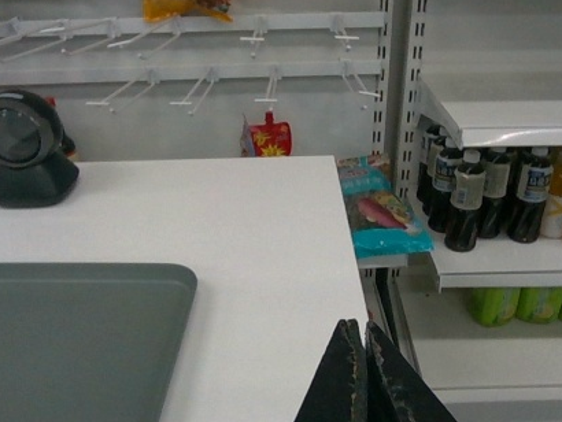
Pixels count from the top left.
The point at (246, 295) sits 51.0 cm from the camera.
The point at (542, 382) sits 109.9 cm from the camera.
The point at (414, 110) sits 118.4 cm from the camera.
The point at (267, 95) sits 117.4 cm from the camera.
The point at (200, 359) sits 44.1 cm from the camera.
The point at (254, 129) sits 117.1 cm from the camera.
